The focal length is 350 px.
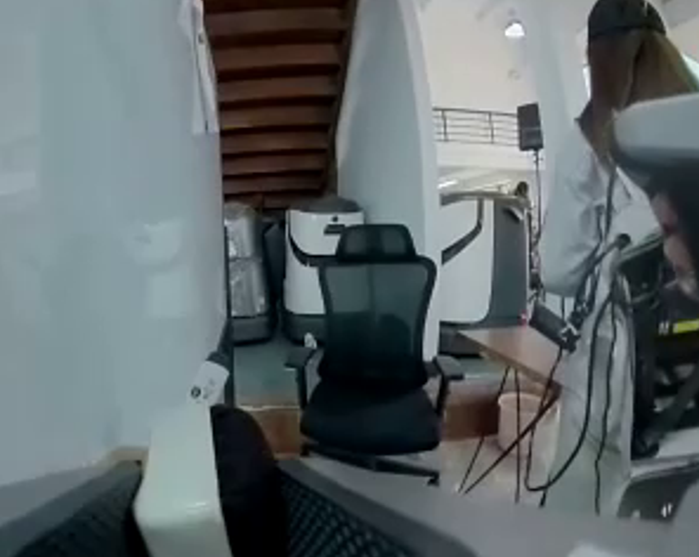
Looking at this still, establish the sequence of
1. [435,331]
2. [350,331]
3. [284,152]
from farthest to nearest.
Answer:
[284,152] > [435,331] > [350,331]

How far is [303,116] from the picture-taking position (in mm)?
2847

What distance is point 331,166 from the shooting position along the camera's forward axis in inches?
133.64

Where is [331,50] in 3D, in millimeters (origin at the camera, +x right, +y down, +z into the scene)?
(-21, -1621, 2390)

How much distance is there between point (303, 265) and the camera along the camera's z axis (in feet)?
8.691

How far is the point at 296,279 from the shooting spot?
2.661 meters

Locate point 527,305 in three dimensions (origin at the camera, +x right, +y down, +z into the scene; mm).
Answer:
(1229, 179, 2568)

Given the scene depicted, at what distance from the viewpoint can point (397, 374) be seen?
5.548 feet

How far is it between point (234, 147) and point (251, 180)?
0.511m

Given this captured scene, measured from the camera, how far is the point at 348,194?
10.514 feet

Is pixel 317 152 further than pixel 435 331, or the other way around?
pixel 317 152

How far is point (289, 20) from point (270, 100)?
673 millimetres

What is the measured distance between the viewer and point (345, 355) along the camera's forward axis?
1.690m

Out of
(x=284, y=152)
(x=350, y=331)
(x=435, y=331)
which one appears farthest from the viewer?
(x=284, y=152)

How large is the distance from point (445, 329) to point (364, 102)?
1.655 metres

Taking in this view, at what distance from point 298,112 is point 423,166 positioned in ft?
4.413

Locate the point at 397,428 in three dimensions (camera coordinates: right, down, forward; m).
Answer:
(0.193, 0.526, 1.291)

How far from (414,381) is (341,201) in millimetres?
1523

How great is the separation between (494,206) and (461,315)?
0.714 m

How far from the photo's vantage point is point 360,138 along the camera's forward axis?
2786 millimetres

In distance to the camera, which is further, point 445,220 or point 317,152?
point 317,152

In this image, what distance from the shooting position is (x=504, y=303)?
2.516 metres
